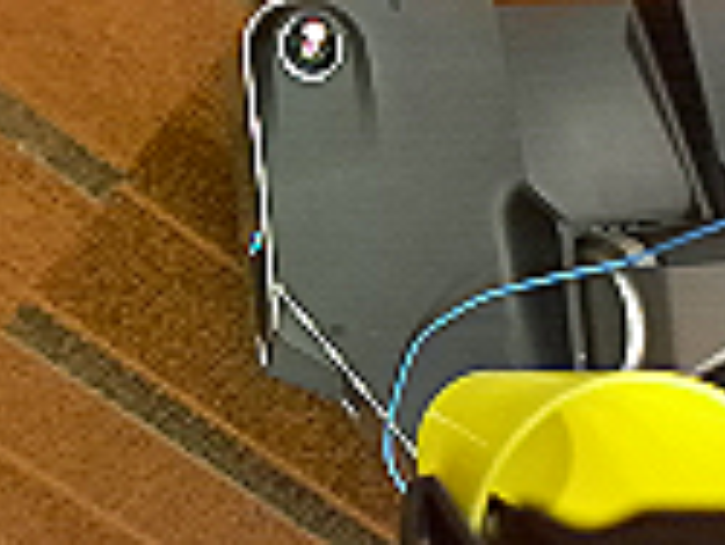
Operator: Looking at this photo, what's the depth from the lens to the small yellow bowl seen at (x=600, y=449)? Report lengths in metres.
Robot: Maybe 0.161 metres.
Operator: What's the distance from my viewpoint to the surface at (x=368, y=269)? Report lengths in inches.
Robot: 17.8 inches from the camera.
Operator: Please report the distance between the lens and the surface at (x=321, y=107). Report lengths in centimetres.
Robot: 45.5 centimetres from the camera.
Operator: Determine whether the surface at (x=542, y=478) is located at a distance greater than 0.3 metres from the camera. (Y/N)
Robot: N
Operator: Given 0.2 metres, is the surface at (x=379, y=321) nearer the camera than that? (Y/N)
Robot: N
